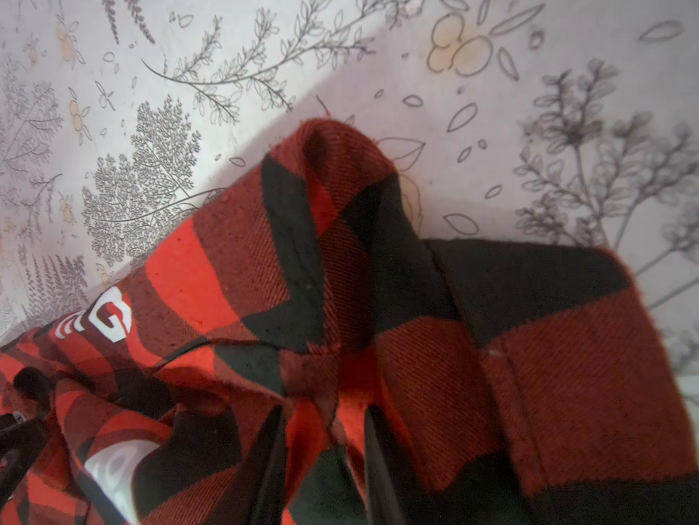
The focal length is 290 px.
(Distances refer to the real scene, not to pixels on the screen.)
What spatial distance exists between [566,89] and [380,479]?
9.8 cm

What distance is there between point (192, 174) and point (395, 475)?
13.3 cm

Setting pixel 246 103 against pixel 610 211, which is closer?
pixel 610 211

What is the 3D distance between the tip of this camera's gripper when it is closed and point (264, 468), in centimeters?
3.0

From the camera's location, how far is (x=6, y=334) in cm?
28.0

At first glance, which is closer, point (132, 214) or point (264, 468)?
point (264, 468)

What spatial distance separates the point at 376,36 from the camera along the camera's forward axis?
0.09m

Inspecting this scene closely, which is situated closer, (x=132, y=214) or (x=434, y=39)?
(x=434, y=39)

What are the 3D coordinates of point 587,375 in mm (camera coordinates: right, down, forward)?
(51, 23, 68)

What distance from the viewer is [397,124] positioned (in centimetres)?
9.2

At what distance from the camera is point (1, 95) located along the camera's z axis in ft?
0.63

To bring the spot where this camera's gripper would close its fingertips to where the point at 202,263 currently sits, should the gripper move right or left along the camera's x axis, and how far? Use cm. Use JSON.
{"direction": "left", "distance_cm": 3.7}

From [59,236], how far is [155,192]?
0.400ft

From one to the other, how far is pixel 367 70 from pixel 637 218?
0.262 feet

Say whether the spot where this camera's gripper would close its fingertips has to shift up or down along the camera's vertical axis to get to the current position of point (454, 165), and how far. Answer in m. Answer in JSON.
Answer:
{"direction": "up", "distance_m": 0.075}

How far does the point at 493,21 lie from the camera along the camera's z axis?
0.256 feet

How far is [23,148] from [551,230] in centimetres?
32.0

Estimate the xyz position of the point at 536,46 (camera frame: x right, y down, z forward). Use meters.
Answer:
(0.046, -0.050, 0.076)

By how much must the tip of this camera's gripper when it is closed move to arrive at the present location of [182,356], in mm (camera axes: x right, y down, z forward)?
(-62, -11, 25)

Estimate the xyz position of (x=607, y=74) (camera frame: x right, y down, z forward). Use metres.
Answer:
(0.059, -0.041, 0.072)

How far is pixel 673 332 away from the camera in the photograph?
0.254 ft

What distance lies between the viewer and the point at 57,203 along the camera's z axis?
0.19 meters

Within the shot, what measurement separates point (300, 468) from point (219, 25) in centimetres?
15.2

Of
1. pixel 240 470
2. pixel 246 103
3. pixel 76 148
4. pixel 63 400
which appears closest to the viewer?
pixel 240 470

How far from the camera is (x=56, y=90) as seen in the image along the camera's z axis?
163 millimetres

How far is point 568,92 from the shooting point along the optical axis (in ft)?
0.25

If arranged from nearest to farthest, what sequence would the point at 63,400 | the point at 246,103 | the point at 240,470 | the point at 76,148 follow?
the point at 240,470, the point at 246,103, the point at 63,400, the point at 76,148
